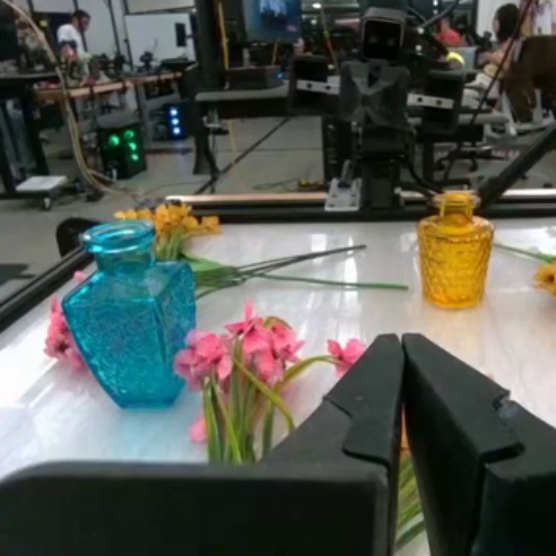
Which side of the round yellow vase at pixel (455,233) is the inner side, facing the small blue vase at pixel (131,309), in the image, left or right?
left
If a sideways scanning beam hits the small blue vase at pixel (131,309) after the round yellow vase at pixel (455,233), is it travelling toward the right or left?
left
